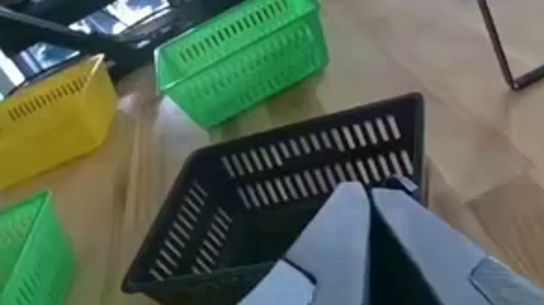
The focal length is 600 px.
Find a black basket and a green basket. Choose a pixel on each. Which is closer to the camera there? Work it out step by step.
Black basket: at (257, 183), depth ≈ 38.1 cm
Green basket: at (253, 49), depth ≈ 50.4 cm
Compare the depths: 38.1 < 50.4
Closer: black basket
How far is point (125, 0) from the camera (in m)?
1.15
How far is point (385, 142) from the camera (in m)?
0.34
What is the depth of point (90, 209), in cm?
49.4
